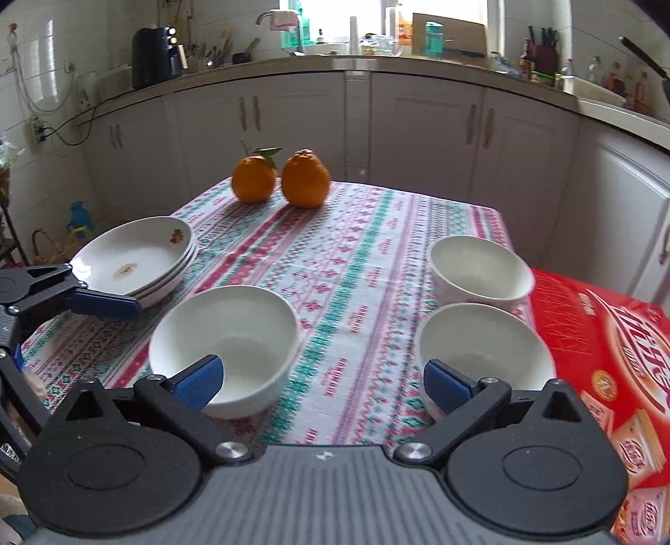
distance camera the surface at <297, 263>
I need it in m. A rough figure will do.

0.38

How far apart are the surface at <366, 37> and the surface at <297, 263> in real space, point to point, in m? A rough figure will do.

1.33

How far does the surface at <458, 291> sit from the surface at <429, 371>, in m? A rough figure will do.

0.15

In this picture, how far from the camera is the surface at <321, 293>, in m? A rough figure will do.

0.33

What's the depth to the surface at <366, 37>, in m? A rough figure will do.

1.07

